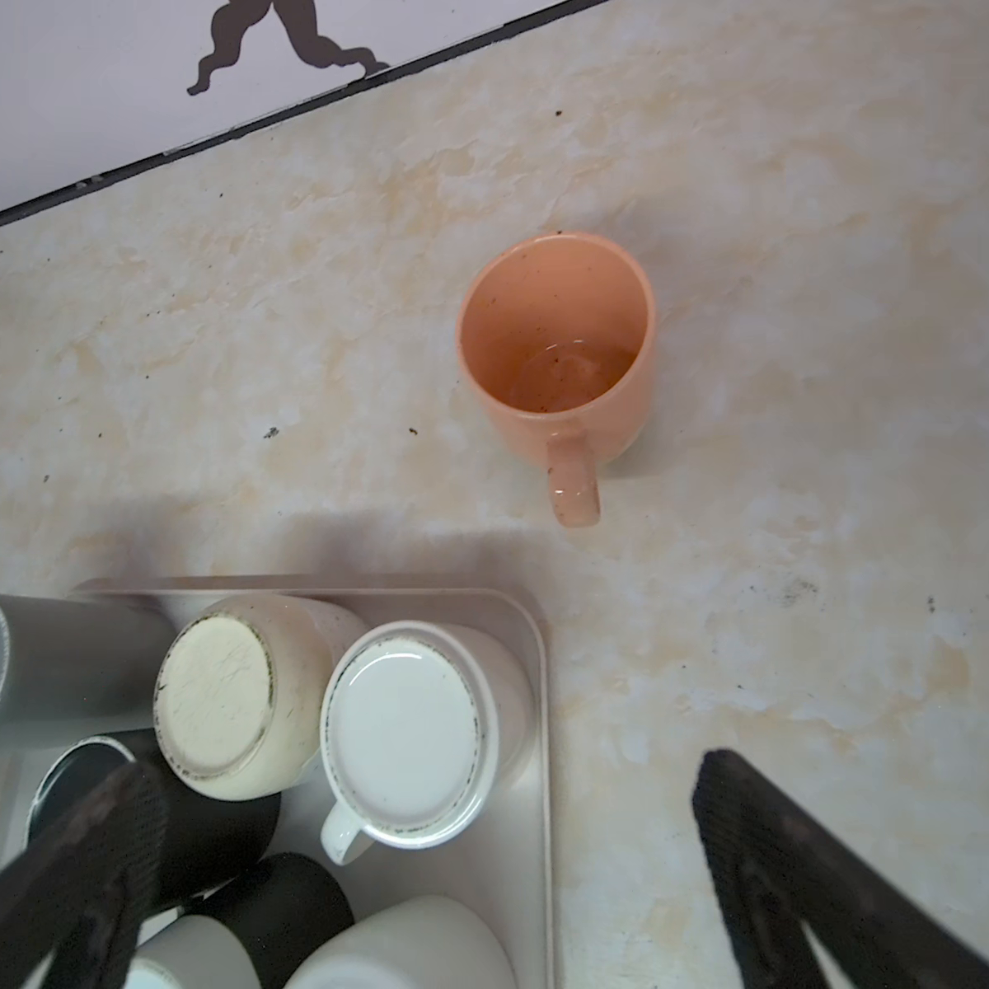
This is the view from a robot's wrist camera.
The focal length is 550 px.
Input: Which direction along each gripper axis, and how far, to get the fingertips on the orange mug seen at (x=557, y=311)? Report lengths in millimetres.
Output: Measured from the fingertips in the tool frame, the orange mug seen at (x=557, y=311) lies 76 mm to the right, 24 mm up and 247 mm forward.
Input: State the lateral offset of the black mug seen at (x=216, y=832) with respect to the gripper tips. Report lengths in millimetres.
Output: For the black mug seen at (x=216, y=832): 102 mm to the left.
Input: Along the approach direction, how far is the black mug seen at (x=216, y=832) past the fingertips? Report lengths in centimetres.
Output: 10.9 cm in the pointing direction.
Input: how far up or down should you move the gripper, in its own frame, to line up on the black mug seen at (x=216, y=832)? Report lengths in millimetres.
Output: In gripper coordinates, the vertical correction needed to align with the black mug seen at (x=216, y=832) is 186 mm down.
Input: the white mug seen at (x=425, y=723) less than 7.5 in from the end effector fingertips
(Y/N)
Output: Y.
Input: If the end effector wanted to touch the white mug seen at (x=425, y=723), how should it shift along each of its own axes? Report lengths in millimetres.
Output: In the end effector's frame, the offset from the fingertips to the white mug seen at (x=425, y=723) is 2 mm to the right, 100 mm down and 96 mm forward.
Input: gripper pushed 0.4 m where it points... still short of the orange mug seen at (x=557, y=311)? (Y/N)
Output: N.
